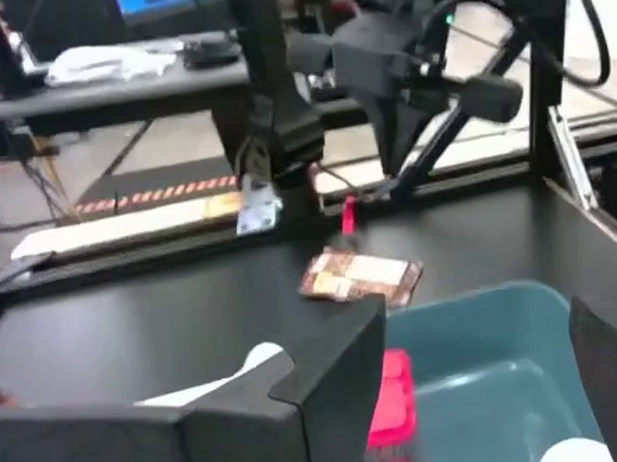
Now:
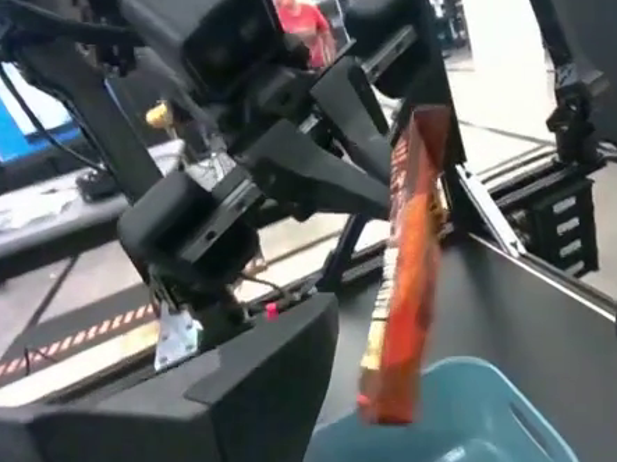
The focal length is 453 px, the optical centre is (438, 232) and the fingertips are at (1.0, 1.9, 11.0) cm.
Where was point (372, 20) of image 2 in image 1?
out of view
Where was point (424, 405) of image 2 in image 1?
[487, 316]
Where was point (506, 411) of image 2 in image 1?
[562, 336]
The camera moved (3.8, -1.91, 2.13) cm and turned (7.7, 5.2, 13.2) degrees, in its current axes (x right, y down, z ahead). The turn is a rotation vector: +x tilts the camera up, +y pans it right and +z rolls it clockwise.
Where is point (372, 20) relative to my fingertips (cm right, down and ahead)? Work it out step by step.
Match in image 1: out of view, so can't triangulate
Depth ~ 22.5 cm
Right of the camera = (x - centre x) * depth / focal length = (372 - 438) * 22.5 / 453 = -3.3 cm
Down from the camera = (y - centre y) * depth / focal length = (20 - 232) * 22.5 / 453 = -10.5 cm
Offset = (right, down, depth) - fingertips = (-3.3, -10.5, 22.5) - (1.0, 1.9, 11.0) = (-4.3, -12.4, 11.5) cm
Between the fingers? no
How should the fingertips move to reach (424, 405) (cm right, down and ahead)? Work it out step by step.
Match in image 1: (487, 316)
Lens distortion: small
With the camera's turn undone = (487, 316) rotated by (-7.7, -5.2, -13.2) degrees = (472, 370)
Parallax in x = 472 - 424 = 48 px
Pixels from centre = 472 - 438 = 34 px
Depth = (focal length * move right - pixels from centre * move ahead) / parallax = (453 * 3.8 - 34 * 2.13) / 48 = (1721.4 - 72.42) / 48 = 1648.98 / 48 = 34.4 cm
Right of the camera ~ -1.1 cm
Down from the camera ~ 13.3 cm
Offset = (right, down, depth) - fingertips = (-1.1, 13.3, 34.4) - (1.0, 1.9, 11.0) = (-2.1, 11.4, 23.4) cm
Between the fingers? no
